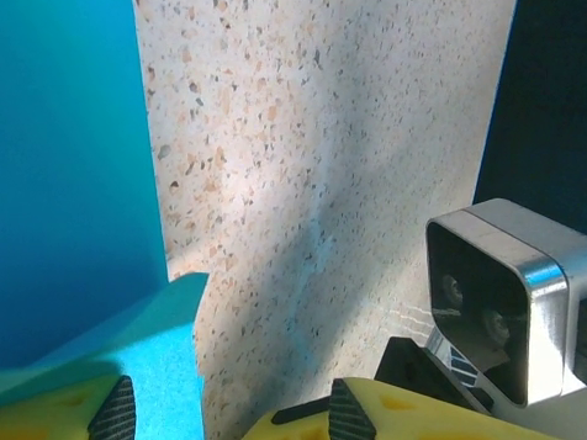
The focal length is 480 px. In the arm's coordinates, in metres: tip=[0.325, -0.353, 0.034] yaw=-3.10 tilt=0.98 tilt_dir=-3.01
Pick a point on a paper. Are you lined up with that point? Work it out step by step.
Paper: pixel (157, 408)
Going straight down, the gripper lands at: (169, 368)
Gap right in the image ≈ -0.004 m
Gap up in the image ≈ -0.008 m
Image right, in the arm's axes = (cos(yaw), sin(yaw)) = (cos(-3.10), sin(-3.10)) = (-0.999, -0.042)
Image up, in the arm's axes = (-sin(yaw), cos(yaw)) = (0.042, -0.999)
Move = gap right · image right + gap up · image up = -0.004 · (-0.999, -0.042) + (-0.008) · (0.042, -0.999) = (0.004, 0.008) m
Goal = tip + move = (0.325, -0.353) + (0.004, 0.008) = (0.329, -0.345) m
Distance to move = √(0.004² + 0.008²) = 0.009 m
Lined up (within 0.02 m)? 0.009 < 0.02, so yes
